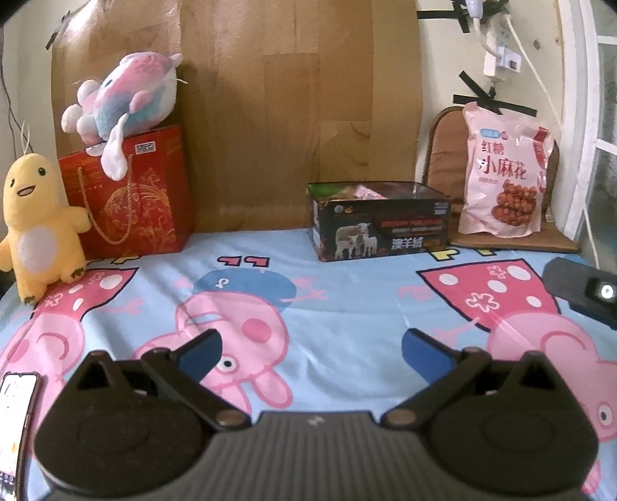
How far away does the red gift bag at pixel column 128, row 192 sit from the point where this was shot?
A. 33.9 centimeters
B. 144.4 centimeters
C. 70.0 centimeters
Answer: A
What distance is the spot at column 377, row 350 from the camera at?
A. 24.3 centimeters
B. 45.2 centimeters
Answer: A
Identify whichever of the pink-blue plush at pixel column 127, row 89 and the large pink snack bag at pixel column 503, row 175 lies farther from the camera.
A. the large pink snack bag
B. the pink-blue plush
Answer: A
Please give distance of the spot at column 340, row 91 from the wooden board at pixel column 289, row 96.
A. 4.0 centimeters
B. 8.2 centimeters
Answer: B
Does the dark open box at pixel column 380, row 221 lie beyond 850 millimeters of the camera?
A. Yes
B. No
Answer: B
